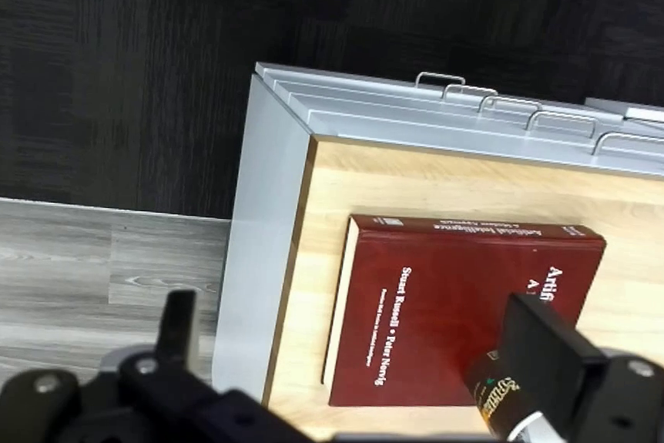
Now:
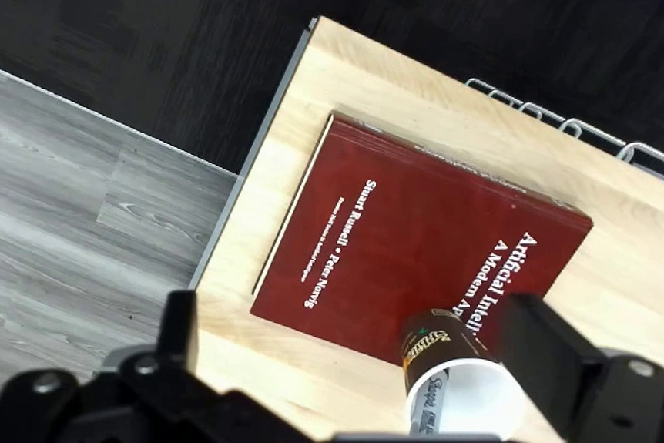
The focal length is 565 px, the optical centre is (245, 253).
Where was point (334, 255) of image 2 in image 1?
[390, 336]
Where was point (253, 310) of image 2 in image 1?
[330, 402]
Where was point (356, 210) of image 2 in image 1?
[399, 295]
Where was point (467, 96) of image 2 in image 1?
[464, 166]
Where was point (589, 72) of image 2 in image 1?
[521, 26]
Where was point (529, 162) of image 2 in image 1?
[533, 202]
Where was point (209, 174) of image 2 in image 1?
[201, 227]
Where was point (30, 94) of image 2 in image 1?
[9, 208]
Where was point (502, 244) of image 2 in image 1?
[533, 282]
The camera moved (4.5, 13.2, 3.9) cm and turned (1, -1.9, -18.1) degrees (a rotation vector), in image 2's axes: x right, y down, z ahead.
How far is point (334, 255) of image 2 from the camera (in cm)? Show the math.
Same point in image 1: (390, 336)
Lens distortion: small
Without the rotation = (390, 336) rotated by (-1, 1.9, 18.1) degrees = (375, 391)
Parallax in y = 391 - 255 = 136 px
Pixels from centre = 391 - 253 = 138 px
Depth = (focal length * move down - pixels from centre * move ahead) / parallax = (565 * 13.2 - 138 * 3.9) / 136 = (7458 - 538.2) / 136 = 6919.8 / 136 = 50.9 cm
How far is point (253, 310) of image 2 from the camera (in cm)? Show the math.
Same point in image 1: (330, 402)
Lens distortion: small
Without the rotation = (330, 402) rotated by (-1, 1.9, 18.1) degrees = (297, 435)
Parallax in y = 435 - 310 = 125 px
Pixels from centre = 435 - 253 = 182 px
Depth = (focal length * move down - pixels from centre * move ahead) / parallax = (565 * 13.2 - 182 * 3.9) / 125 = (7458 - 709.8) / 125 = 6748.2 / 125 = 54.0 cm
